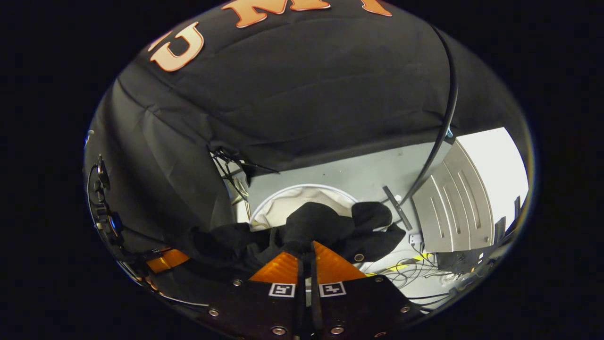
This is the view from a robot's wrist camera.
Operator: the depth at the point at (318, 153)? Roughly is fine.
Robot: 111 cm
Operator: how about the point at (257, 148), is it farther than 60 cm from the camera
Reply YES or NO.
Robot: YES
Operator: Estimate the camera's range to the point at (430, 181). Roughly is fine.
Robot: 54 cm
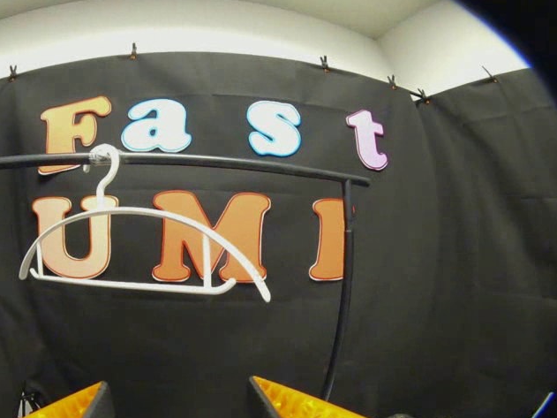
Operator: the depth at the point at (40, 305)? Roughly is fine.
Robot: 70 cm
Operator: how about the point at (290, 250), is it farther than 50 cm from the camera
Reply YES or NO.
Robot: YES
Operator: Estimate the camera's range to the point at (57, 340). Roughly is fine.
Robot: 70 cm
